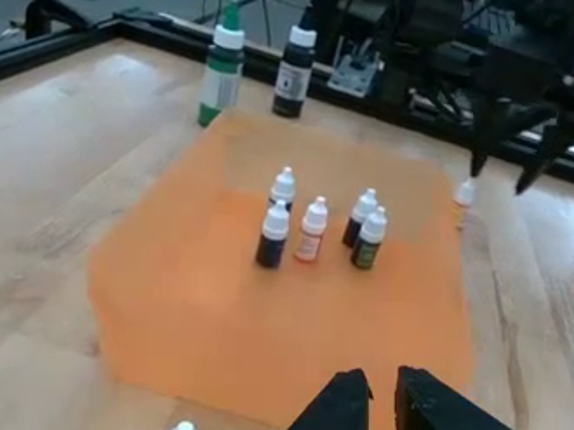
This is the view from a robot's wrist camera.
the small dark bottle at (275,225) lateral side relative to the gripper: left
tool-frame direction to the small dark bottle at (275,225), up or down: down
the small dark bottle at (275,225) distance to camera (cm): 38.3
